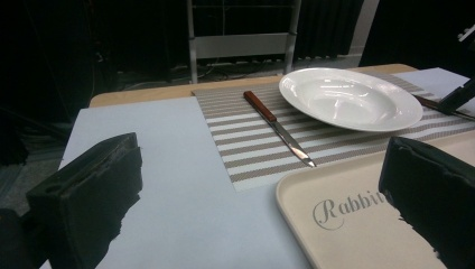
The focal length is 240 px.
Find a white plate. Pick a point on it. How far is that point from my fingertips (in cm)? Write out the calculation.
Where the fingertips would meet: pixel (258, 150), depth: about 11.4 cm
White plate: pixel (345, 98), depth: about 43.2 cm
Ahead = object depth - fingertip depth = 43.2 - 11.4 = 31.8 cm
Right of the fingertips: about 18.3 cm
Down from the fingertips: about -7.3 cm
Straight-line distance = sqrt(ahead^2 + right^2 + down^2) = sqrt(31.8^2 + 18.3^2 + (-7.3)^2) = 37.4 cm
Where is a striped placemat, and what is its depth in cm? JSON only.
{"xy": [259, 159], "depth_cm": 30.1}
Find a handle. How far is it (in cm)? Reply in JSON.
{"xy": [251, 98], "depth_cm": 41.5}
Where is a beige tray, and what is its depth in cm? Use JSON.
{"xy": [352, 232], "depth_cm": 22.0}
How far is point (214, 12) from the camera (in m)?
1.854
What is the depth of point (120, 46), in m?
1.770
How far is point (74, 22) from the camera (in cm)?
114.2
